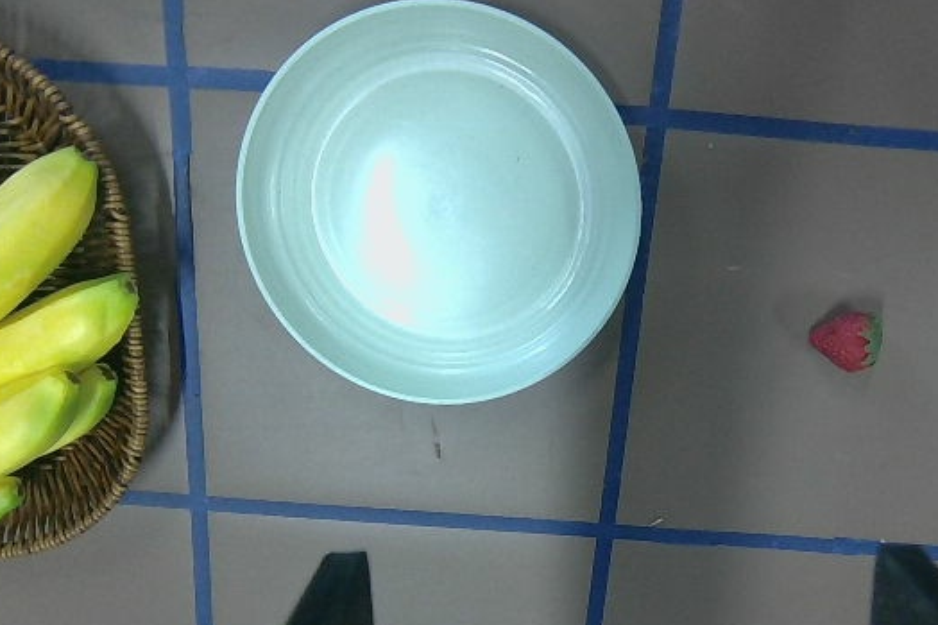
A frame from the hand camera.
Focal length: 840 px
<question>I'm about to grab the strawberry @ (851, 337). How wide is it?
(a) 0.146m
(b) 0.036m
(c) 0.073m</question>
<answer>b</answer>
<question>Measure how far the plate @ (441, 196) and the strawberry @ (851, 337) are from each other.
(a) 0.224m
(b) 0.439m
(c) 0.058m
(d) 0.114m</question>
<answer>a</answer>
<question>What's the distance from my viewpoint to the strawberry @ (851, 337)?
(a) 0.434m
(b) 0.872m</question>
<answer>a</answer>
